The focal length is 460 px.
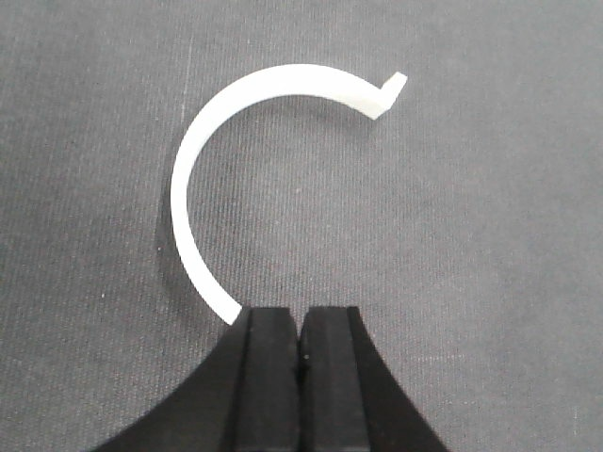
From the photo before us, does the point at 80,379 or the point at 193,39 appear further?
the point at 193,39

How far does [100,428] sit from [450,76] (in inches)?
11.71

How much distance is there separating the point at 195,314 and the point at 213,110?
111mm

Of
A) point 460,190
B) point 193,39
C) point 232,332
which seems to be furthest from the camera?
point 460,190

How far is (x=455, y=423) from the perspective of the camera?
0.873 feet

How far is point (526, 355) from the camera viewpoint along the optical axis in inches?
11.35

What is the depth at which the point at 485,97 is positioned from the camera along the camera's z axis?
12.83 inches

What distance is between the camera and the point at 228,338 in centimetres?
9.4

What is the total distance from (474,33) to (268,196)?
19.8 cm

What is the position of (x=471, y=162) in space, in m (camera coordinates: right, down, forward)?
(0.120, -0.028, 0.311)

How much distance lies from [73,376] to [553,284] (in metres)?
0.288

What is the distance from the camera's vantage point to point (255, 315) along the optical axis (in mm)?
103

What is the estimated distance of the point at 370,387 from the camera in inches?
3.19

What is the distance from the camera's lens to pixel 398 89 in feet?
0.911

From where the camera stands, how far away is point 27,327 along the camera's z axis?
22.6 cm

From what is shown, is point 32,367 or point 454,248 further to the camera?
point 454,248

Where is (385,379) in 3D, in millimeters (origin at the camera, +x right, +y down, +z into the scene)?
(17, 31, 84)

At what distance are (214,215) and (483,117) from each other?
197mm

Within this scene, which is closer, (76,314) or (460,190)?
(76,314)

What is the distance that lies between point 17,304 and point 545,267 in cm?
30.9

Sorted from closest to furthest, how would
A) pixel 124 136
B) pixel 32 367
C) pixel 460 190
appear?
pixel 32 367 < pixel 124 136 < pixel 460 190

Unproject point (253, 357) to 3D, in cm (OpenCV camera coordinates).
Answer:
(-0.7, 2.9, 8.8)

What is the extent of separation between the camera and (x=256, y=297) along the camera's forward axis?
25.5 cm
